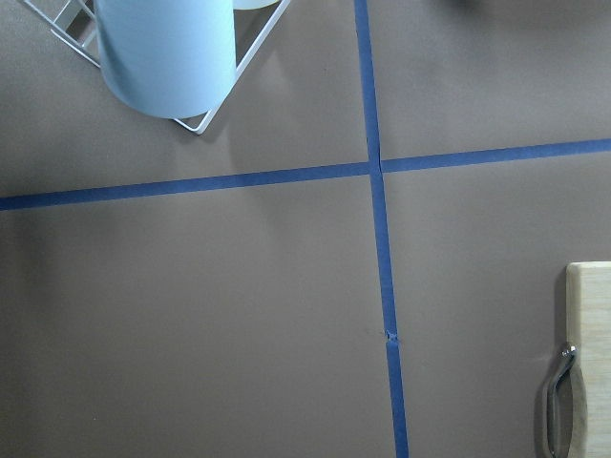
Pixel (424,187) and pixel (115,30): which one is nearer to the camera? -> Pixel (115,30)
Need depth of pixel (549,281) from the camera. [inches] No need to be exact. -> Around 14 in
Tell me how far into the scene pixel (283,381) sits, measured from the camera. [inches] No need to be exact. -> Around 14 in
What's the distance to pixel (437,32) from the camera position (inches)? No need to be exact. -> Around 13 in
